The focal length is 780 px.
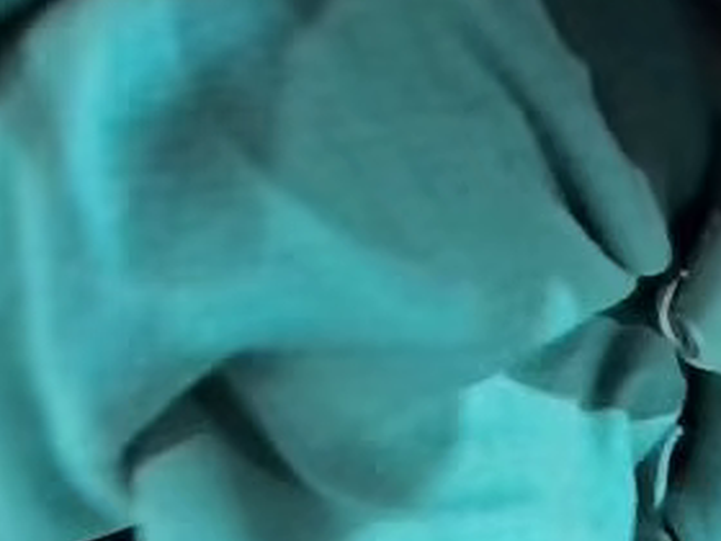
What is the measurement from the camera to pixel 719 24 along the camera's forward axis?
67 millimetres

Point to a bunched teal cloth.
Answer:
(305, 367)

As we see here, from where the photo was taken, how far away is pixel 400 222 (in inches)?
2.93

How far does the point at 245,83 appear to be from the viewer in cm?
8.3

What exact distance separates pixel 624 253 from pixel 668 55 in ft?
0.07

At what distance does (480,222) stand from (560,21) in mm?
20

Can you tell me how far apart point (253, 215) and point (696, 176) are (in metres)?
0.05

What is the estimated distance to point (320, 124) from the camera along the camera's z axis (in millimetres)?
77

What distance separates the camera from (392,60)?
0.242 feet

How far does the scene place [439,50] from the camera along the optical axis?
0.07m

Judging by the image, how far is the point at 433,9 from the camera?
7.1 centimetres

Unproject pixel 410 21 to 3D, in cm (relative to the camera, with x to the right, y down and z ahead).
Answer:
(0.5, -2.3, 7.2)

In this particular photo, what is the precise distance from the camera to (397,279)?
0.08 meters

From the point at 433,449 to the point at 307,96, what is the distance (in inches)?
1.72

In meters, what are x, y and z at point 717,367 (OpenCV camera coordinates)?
(0.045, 0.012, 0.093)
